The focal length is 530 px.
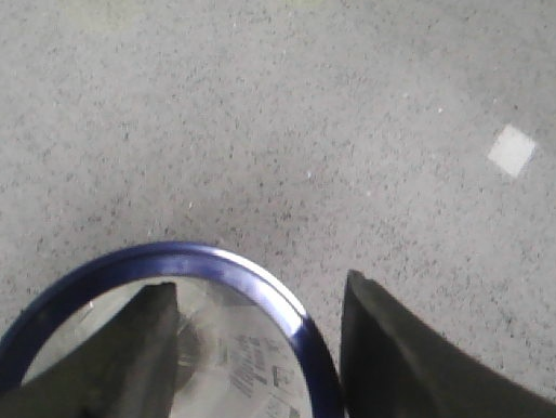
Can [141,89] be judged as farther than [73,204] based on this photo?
Yes

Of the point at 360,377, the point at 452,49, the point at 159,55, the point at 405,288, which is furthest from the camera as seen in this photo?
the point at 452,49

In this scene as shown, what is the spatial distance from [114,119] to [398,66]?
223mm

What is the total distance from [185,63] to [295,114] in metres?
0.09

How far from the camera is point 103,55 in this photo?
14.87 inches

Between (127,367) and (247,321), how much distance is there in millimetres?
52

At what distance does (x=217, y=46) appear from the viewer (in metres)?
0.40

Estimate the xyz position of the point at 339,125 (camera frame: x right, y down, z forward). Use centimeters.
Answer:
(4.5, -6.2, 39.3)

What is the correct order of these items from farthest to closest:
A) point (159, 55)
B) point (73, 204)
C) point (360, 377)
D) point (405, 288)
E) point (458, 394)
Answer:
point (159, 55) > point (405, 288) > point (73, 204) > point (360, 377) > point (458, 394)

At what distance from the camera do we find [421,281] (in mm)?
363

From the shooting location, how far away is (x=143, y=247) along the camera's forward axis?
0.12 meters

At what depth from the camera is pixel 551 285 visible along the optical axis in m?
0.38

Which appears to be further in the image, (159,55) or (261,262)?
(159,55)

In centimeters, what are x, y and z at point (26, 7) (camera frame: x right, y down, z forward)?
(-18.3, -14.7, 38.0)

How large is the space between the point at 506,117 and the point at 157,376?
1.285 feet

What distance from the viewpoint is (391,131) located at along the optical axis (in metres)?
0.40

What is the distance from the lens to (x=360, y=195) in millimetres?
377

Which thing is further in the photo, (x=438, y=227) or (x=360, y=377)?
(x=438, y=227)

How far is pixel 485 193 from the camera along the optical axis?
15.57 inches

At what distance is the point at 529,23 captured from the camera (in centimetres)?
46.1

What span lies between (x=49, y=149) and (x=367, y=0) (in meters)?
0.28

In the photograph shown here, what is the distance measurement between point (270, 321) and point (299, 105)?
11.25 inches

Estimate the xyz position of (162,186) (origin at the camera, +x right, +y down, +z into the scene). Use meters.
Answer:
(-0.077, -0.015, 0.353)
